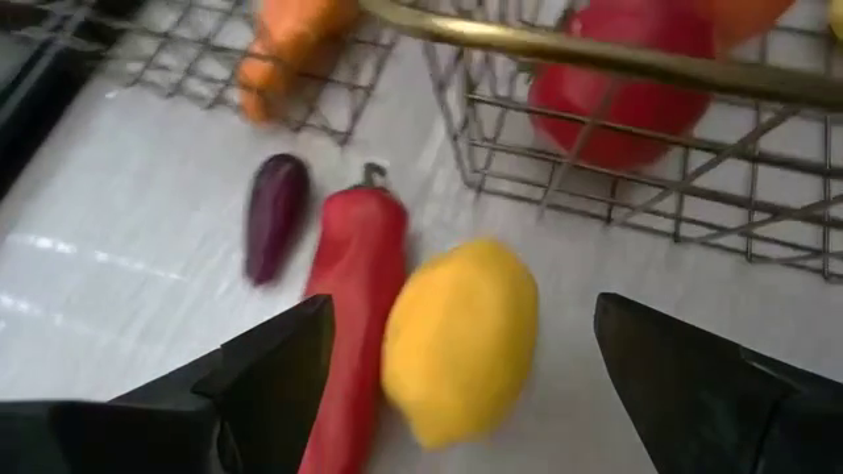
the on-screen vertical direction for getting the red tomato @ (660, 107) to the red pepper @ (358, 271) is down
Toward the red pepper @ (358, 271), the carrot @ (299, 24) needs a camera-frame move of 0.034 metres right, 0.111 metres down and 0.042 metres back.
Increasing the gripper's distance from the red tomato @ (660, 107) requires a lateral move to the left.
